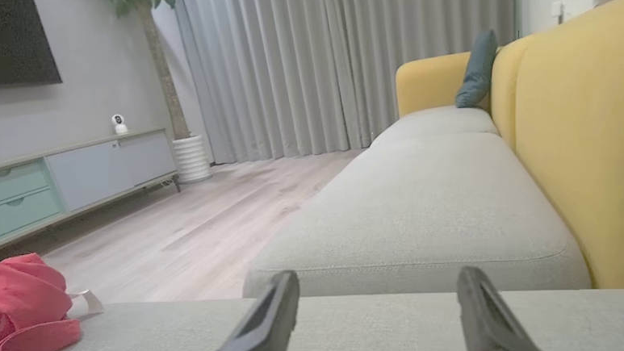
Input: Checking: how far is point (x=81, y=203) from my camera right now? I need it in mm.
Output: about 2539 mm
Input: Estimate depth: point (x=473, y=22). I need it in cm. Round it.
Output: about 342 cm
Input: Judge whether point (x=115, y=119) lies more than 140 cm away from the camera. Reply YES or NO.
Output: YES
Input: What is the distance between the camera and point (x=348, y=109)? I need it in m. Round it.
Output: about 3.91 m
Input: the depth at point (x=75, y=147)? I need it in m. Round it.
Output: about 2.57 m
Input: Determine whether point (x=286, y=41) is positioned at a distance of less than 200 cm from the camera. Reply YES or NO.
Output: NO
